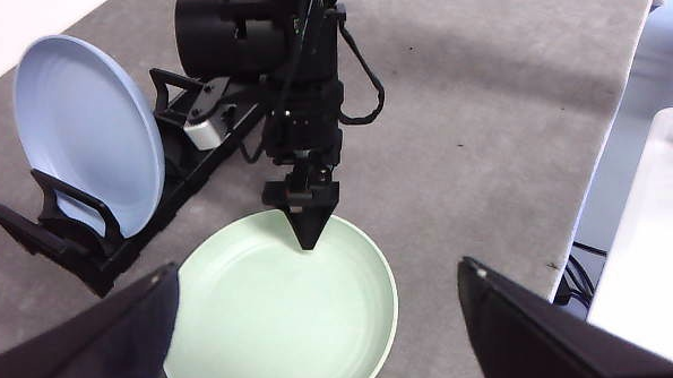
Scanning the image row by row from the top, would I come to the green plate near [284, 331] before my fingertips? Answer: no
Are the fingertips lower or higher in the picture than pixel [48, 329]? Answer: higher
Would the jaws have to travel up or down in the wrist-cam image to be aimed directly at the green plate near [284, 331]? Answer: down
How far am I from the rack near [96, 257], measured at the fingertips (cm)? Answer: 41.9
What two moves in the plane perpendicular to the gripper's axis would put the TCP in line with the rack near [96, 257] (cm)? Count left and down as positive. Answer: [+21.2, +17.5]
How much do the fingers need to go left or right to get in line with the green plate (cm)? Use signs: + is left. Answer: +3.0
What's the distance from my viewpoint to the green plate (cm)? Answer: 43.8
